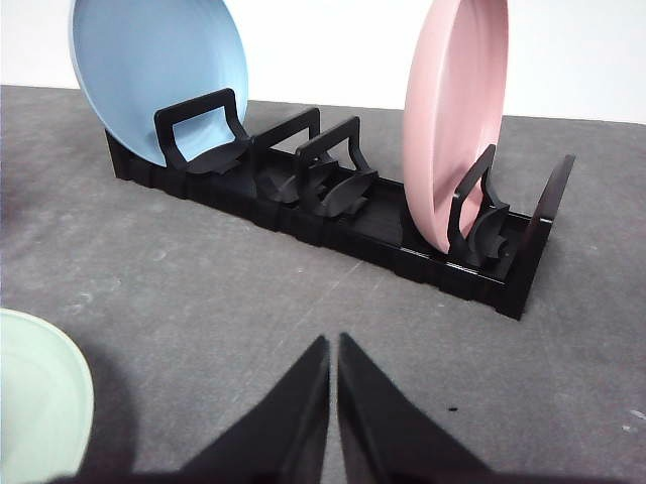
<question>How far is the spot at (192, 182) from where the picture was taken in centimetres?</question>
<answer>The z-distance from the camera to the spot at (192, 182) is 42.4 centimeters.</answer>
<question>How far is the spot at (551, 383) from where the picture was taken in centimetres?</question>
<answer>The z-distance from the camera to the spot at (551, 383) is 26.8 centimeters.</answer>
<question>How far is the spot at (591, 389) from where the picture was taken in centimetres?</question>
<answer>The z-distance from the camera to the spot at (591, 389) is 26.5 centimeters.</answer>
